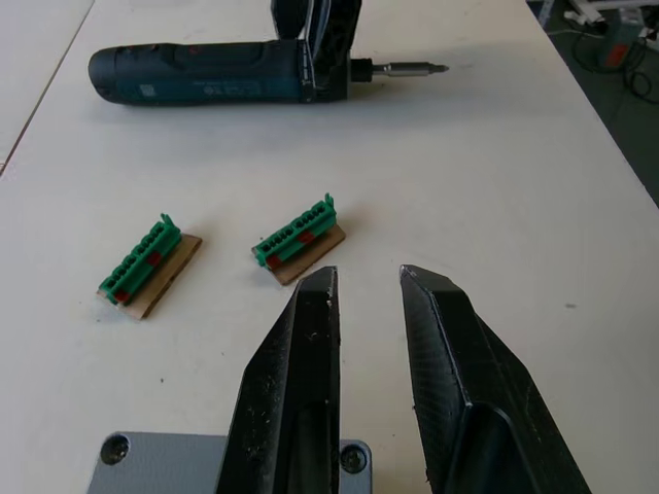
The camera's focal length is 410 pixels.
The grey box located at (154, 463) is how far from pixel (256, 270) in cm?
10.7

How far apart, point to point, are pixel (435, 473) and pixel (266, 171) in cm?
20.2

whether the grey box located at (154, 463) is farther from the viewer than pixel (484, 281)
nope

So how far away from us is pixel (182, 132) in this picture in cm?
26.9

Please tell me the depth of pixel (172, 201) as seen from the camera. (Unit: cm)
23.5

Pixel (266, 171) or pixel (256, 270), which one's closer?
pixel (256, 270)

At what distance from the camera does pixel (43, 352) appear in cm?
18.5

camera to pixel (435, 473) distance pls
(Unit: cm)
7.2

